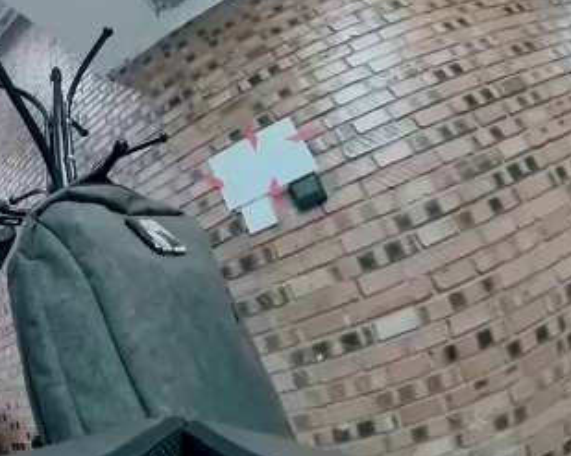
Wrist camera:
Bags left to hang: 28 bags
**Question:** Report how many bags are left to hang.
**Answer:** 28 bags

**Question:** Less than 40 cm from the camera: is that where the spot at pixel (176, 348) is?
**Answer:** yep

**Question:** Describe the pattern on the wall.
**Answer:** rows of bricks, some darker

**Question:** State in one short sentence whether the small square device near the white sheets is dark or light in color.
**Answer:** The small square device is dark.

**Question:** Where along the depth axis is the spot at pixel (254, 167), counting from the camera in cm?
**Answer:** 93.9 cm

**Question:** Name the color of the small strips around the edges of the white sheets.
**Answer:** pinkish red

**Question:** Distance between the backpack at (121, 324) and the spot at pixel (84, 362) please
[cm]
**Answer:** 3.8 cm

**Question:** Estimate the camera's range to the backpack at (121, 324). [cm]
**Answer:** 16.0 cm

